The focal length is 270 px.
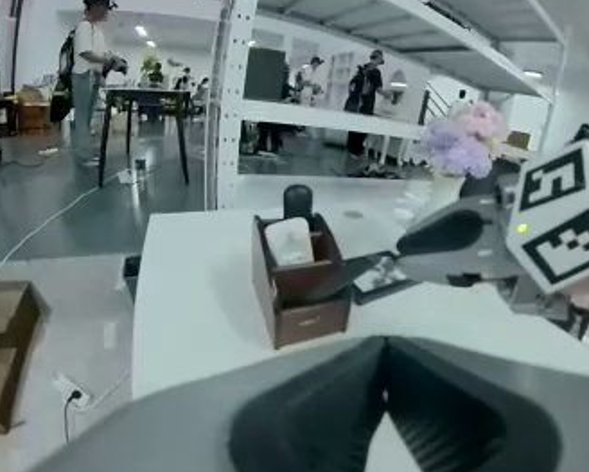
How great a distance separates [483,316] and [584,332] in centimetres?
129.2

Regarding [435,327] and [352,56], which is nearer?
[435,327]

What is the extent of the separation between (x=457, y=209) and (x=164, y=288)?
0.434 meters

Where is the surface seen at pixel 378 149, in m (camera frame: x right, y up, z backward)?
(1.186, 1.268, -3.692)

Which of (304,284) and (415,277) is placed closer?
(415,277)

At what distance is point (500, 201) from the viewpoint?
184mm

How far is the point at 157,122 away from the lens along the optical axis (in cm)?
447.0

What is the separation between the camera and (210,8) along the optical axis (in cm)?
425.3

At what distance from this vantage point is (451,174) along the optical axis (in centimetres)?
41.6

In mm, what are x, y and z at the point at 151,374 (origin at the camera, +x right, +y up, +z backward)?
(-170, -158, -303)

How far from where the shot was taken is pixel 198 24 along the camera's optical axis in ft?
14.299

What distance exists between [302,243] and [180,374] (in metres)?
0.214

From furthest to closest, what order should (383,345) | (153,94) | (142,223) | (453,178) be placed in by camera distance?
(153,94) > (142,223) > (453,178) > (383,345)

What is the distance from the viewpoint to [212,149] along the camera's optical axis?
1.211m

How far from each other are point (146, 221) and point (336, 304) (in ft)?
5.501

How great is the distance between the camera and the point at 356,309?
16.37 inches

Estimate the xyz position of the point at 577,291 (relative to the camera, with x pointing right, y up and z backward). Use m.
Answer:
(0.228, -0.057, -0.147)

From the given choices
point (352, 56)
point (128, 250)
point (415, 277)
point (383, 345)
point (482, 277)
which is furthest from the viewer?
point (352, 56)

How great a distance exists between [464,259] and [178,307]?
381mm

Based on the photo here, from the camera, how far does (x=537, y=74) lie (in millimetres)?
2878

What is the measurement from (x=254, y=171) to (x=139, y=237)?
1.524m

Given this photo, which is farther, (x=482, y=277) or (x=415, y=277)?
(x=415, y=277)

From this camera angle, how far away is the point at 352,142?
3712 millimetres
